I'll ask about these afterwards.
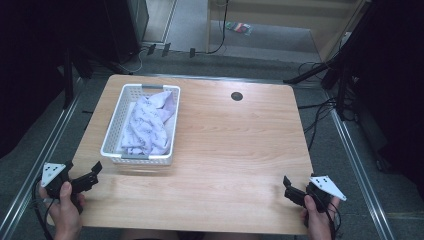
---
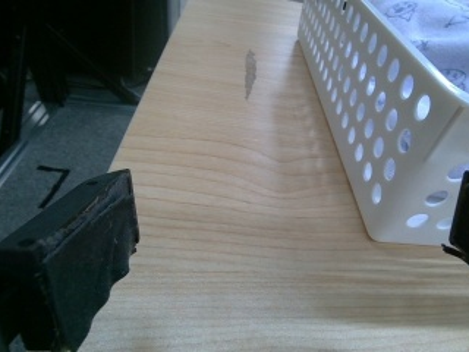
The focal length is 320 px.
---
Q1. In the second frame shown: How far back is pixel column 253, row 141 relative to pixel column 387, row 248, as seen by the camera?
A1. About 4.9 centimeters

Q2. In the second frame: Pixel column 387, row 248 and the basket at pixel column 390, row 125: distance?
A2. About 6.0 centimeters

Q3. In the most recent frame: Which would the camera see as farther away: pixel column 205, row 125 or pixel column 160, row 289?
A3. Pixel column 205, row 125

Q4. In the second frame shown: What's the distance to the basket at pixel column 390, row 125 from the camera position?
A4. About 13.1 centimeters

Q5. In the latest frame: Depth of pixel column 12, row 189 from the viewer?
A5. About 96.2 centimeters

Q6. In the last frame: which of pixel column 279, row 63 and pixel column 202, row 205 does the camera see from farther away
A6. Pixel column 279, row 63

